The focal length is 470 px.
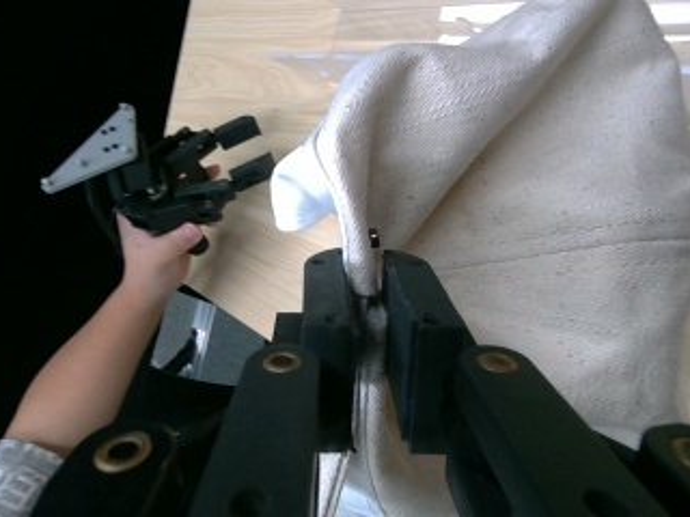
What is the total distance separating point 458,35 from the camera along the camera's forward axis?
33.8 centimetres

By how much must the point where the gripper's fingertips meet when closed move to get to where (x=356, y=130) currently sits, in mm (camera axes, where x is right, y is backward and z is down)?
(-1, -4, -38)

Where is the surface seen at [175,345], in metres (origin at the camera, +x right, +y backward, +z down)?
(-0.625, -1.700, 0.322)

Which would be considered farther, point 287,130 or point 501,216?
point 287,130

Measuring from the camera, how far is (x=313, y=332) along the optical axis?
0.270ft

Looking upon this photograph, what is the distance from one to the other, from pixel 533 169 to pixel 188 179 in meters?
0.33

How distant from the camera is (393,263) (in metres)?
0.11

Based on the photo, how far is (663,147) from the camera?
0.18 metres

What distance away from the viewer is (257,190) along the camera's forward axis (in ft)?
1.56

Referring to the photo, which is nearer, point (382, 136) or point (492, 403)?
point (492, 403)

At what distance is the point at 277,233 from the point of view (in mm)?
455

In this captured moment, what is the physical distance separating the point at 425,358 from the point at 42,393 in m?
0.48

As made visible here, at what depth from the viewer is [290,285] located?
44.1cm

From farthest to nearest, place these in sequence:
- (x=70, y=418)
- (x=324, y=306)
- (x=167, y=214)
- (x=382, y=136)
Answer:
(x=70, y=418), (x=167, y=214), (x=382, y=136), (x=324, y=306)

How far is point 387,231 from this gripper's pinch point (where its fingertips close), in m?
0.05

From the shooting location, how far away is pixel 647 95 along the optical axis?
0.18 metres

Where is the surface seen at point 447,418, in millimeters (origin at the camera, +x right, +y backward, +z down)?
(18, -82, 28)

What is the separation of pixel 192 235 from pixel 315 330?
1.129 ft

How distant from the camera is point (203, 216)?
0.39m

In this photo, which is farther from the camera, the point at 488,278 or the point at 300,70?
the point at 300,70

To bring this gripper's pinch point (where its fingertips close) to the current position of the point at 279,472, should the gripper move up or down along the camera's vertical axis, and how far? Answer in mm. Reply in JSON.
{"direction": "down", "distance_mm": 18}

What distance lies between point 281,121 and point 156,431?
43.0cm

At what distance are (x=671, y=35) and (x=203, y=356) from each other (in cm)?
160.8

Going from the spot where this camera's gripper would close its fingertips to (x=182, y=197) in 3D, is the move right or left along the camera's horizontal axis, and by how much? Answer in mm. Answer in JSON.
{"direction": "left", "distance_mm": 139}

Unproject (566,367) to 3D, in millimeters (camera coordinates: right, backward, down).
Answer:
(85, -184, 42)

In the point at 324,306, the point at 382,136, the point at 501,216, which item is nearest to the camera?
the point at 324,306
